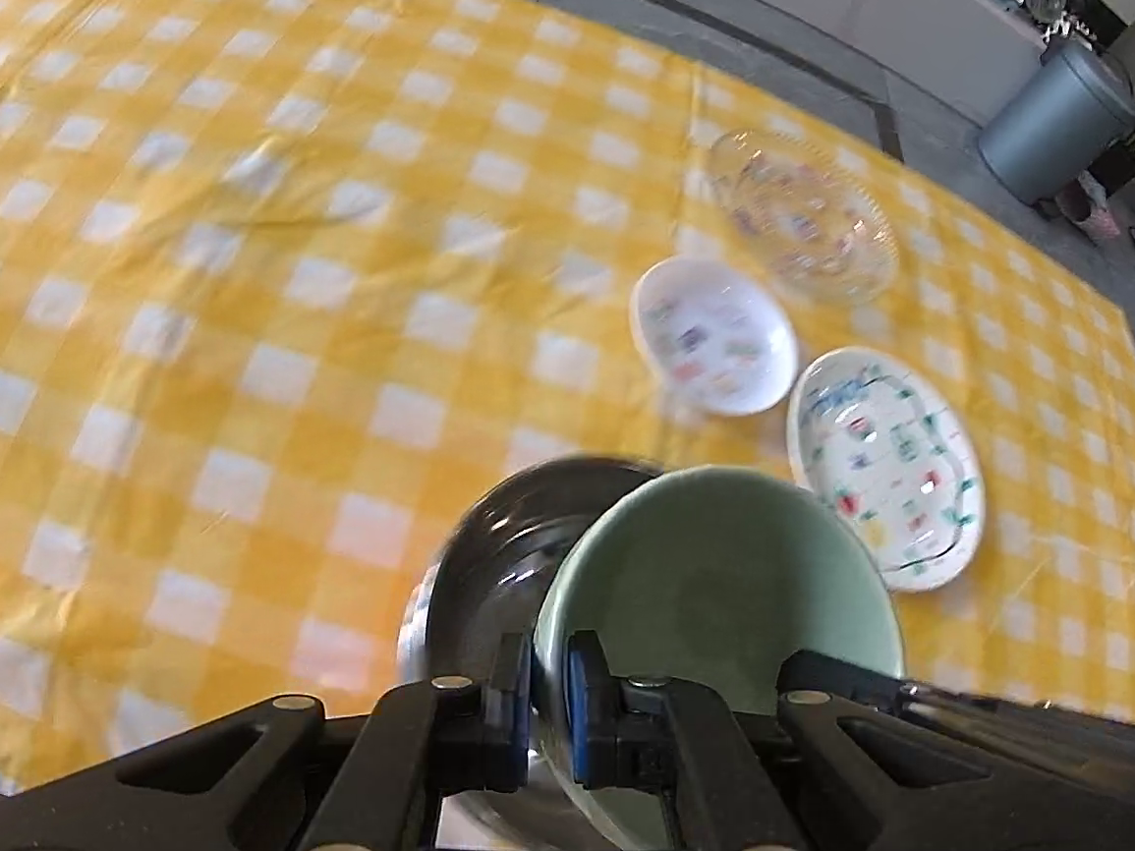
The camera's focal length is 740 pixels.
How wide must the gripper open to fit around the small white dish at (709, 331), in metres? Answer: 0.100
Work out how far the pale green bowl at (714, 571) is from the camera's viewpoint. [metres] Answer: 0.193
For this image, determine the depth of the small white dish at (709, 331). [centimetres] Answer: 39.6
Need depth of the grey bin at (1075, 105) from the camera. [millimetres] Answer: 1179
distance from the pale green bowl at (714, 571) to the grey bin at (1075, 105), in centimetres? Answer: 171.9
